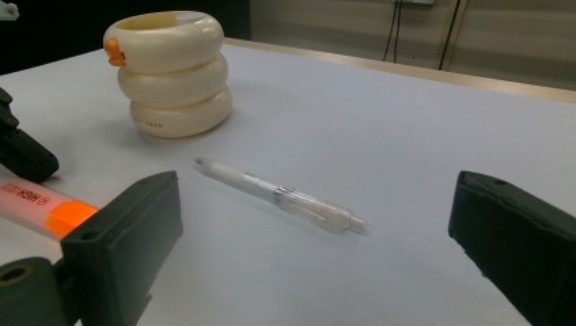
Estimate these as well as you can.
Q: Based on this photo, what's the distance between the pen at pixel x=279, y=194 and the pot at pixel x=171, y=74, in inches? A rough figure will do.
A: Roughly 5 in in a straight line.
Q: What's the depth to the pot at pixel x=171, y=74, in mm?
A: Approximately 245 mm.
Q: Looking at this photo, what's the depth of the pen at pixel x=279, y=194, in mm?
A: Depth: 209 mm.
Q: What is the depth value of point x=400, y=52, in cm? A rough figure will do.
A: About 140 cm from the camera.
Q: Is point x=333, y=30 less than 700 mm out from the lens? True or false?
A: false
